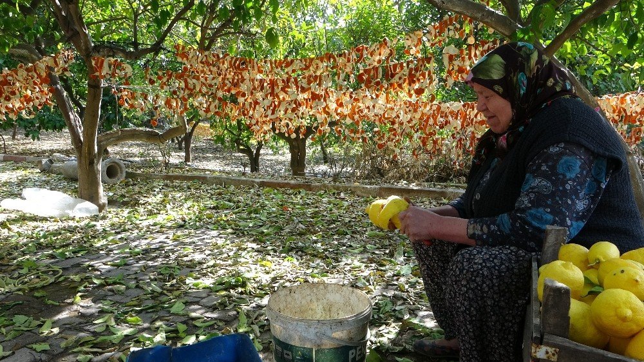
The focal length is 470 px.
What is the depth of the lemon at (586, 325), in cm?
109.9
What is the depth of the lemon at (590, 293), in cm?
126.4
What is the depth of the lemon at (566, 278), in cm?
121.9
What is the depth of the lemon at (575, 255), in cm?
143.0
